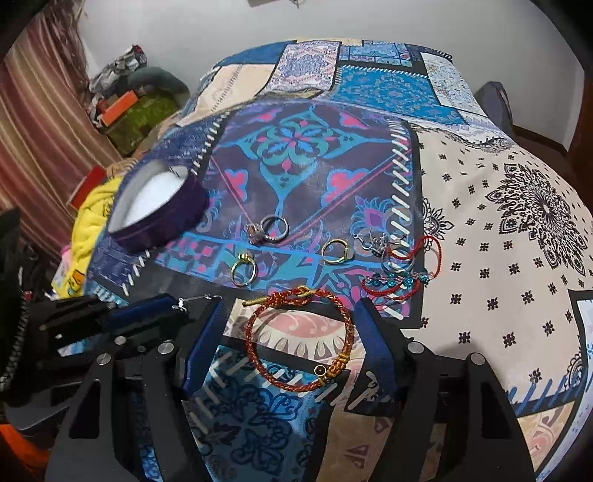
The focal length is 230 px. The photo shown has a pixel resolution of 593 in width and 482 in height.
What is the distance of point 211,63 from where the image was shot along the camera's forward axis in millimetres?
1107

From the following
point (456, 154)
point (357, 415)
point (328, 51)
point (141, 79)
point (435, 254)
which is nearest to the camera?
point (357, 415)

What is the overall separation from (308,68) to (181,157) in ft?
1.445

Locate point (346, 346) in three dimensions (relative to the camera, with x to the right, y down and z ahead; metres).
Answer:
(0.031, 0.055, 0.113)

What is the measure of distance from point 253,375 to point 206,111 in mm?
545

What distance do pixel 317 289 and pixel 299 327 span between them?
2.6cm

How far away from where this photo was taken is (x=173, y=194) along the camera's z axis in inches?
6.35

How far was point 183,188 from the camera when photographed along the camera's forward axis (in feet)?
0.551

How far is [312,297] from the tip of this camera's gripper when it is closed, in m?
0.014

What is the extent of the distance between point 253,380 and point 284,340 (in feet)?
0.092

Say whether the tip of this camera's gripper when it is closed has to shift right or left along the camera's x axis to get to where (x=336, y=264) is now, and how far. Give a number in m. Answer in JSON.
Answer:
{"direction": "right", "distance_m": 0.029}

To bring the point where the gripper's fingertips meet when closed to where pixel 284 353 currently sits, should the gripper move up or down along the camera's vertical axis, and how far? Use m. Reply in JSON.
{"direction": "down", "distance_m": 0.022}

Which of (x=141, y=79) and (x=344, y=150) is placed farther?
(x=141, y=79)

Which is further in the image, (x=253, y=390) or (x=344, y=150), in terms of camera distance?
(x=344, y=150)

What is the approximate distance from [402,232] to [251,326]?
113 millimetres

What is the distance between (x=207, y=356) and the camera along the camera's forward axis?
3.20 inches

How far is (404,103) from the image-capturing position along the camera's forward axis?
12.54 inches

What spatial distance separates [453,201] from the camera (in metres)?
0.128

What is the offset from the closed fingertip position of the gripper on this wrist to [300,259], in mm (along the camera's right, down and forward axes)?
(7, -27, 23)

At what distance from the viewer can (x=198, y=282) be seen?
15.3 centimetres

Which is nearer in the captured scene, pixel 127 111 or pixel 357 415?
pixel 357 415

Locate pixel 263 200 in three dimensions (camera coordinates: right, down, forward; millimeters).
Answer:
(-21, -36, 180)

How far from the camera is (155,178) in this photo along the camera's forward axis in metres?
0.213

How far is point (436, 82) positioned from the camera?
0.347 meters

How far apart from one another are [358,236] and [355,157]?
0.065 meters

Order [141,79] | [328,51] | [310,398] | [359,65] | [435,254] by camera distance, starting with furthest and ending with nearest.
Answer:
[141,79]
[328,51]
[359,65]
[435,254]
[310,398]

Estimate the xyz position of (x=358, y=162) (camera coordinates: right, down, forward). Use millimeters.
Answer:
(53, -63, 162)
